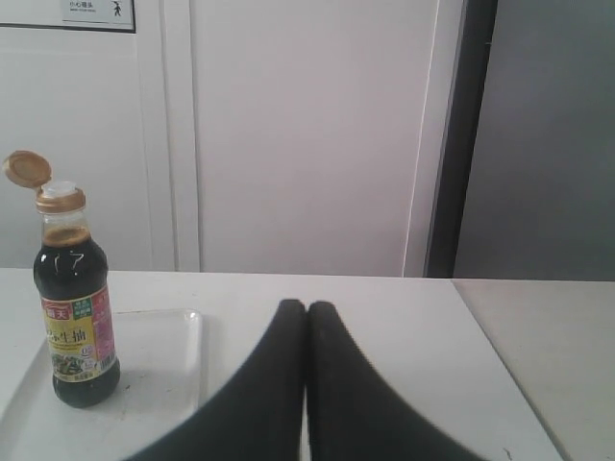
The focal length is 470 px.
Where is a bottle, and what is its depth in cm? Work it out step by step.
Pixel: (71, 268)
Opposite edges: (42, 157), (98, 402)
Span in the image = sqrt((98 - 42)^2 + (402 - 157)^2) = 251 px
Actual span: about 26.6 cm
Depth = focal length * actual span / span in the image = 470 * 26.6 / 251 = 49.8 cm
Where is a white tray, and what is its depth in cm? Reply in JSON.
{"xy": [159, 343], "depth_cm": 62.4}
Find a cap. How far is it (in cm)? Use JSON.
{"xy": [26, 168], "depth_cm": 44.1}
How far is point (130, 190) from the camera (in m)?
1.19
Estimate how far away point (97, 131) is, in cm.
113.0
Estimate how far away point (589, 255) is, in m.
1.14
